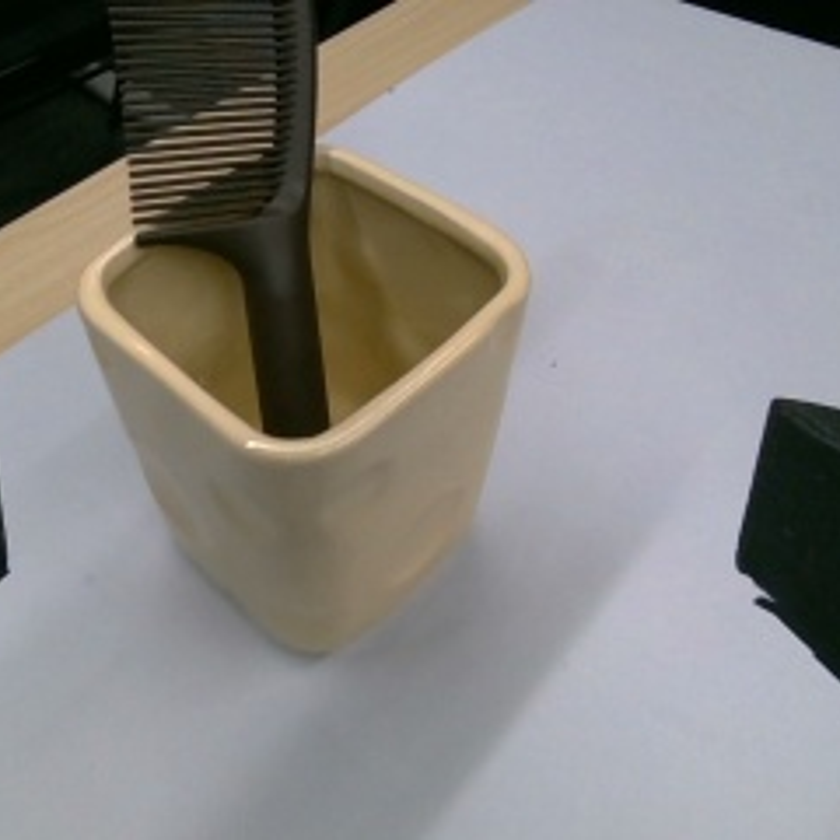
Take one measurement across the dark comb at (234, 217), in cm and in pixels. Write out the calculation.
True span ≈ 4.0 cm
Edges: (135, 221), (306, 215)
Apparent span = √((306 − 135)² + (221 − 215)²) = 171 px
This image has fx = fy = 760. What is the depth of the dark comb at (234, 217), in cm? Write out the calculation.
Distance = focal length × true span ÷ apparent span = 760 × 4.0 ÷ 171 = 17.8 cm
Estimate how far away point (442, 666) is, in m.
0.22
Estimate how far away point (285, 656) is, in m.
0.23
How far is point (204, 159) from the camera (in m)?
0.18
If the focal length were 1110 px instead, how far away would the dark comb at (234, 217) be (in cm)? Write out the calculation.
Distance = focal length × true span ÷ apparent span = 1110 × 4.0 ÷ 171 = 26.0 cm
